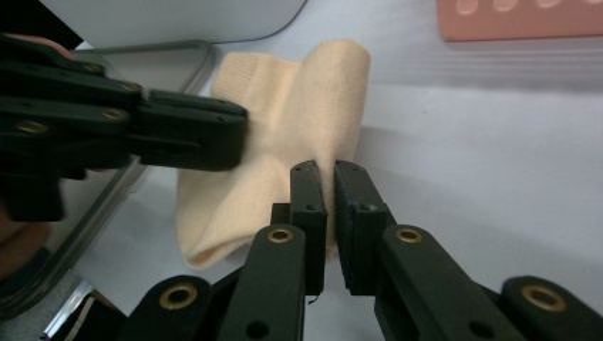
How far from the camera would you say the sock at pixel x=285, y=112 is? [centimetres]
11.8 cm.
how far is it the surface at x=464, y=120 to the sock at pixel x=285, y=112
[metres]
0.079 m.
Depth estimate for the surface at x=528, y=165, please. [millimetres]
113 mm.
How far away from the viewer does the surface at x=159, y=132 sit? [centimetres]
11.2 cm.
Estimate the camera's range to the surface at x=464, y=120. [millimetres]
134 mm.
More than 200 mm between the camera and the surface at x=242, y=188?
Nope.
